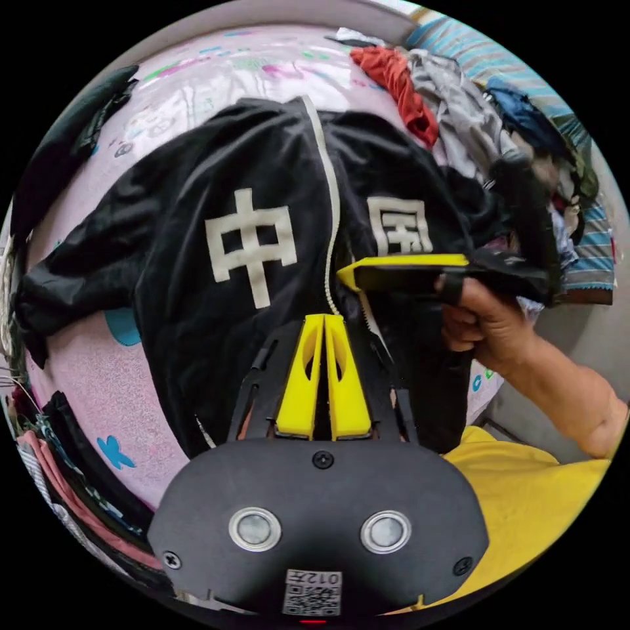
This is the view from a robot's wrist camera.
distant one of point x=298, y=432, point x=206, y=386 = point x=206, y=386
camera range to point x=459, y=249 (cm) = 22.5
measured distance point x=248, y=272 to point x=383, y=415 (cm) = 16.0
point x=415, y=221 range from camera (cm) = 21.5
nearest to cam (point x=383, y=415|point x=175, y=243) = point x=383, y=415
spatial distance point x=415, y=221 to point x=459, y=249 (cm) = 8.8
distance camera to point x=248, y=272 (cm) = 16.6
